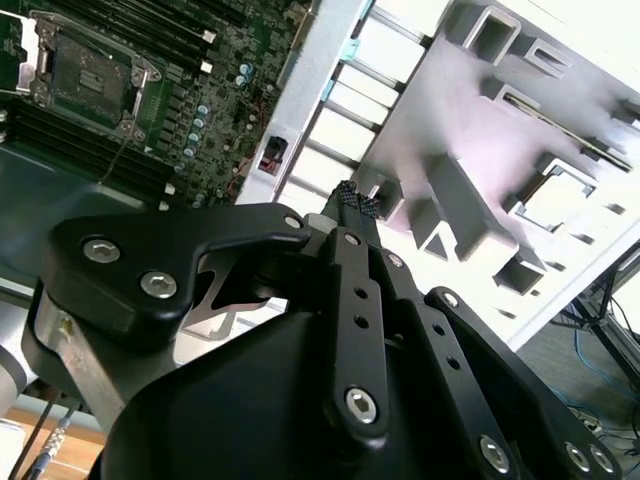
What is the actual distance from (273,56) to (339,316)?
0.920 feet

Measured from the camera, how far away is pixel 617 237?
0.407 m

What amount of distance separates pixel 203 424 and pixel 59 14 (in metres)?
0.359

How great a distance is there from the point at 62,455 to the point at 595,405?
208.4 cm

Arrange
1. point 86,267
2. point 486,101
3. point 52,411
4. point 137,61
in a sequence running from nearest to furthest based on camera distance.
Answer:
point 86,267 → point 137,61 → point 486,101 → point 52,411

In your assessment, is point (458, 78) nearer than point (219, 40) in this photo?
No

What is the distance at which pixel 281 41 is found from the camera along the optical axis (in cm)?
30.4

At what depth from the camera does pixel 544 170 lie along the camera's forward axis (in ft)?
1.153

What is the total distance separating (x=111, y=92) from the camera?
1.068 feet

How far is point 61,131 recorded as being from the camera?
34.4 centimetres

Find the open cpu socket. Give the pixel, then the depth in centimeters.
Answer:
(85, 73), 31.8 centimeters

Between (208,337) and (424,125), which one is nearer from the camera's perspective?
(208,337)

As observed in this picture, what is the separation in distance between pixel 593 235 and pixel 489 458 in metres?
0.430

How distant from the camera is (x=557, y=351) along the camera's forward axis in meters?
1.637

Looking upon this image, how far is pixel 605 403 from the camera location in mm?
1797

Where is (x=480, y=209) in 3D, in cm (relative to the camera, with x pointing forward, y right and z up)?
(27.1, 11.1, 2.0)

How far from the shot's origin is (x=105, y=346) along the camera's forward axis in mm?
69

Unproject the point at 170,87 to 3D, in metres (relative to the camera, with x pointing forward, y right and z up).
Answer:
(0.324, -0.121, 0.124)
